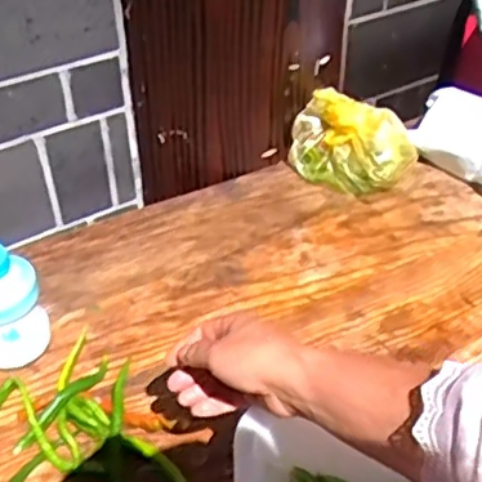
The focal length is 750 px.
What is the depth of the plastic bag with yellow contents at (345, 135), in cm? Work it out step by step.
Edge pixels: (294, 118), (415, 162)
Real size ≈ 17.9 cm
Size in pixels = sqrt((415 - 294)^2 + (162 - 118)^2) = 129 px
Depth = focal length * real size / size in pixels = 750 * 17.9 / 129 = 104.1 cm
